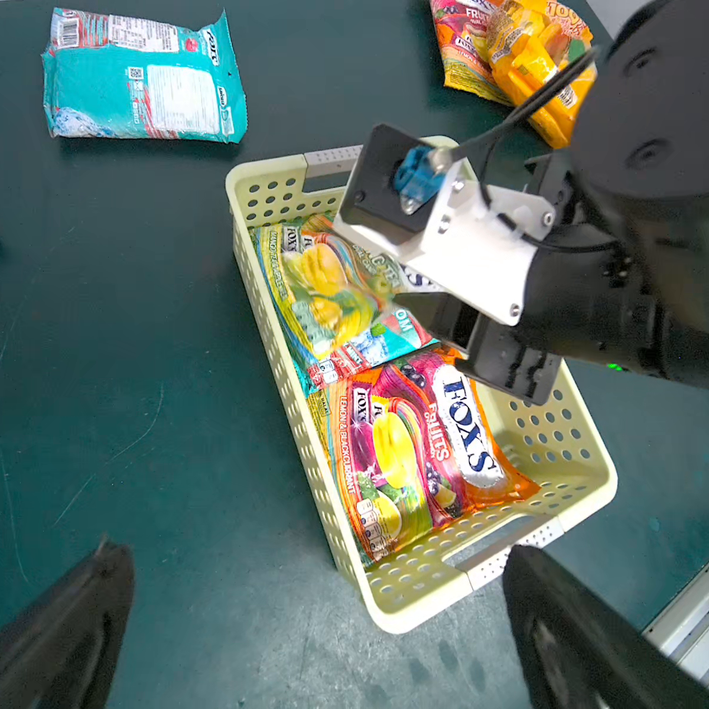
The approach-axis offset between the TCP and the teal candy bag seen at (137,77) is 0.348 m.
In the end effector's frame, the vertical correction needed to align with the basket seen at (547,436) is 0.125 m down.
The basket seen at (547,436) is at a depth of 0.328 m.
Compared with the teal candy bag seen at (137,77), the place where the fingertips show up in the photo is lower.
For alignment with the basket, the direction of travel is right.
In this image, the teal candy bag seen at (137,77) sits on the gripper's left.
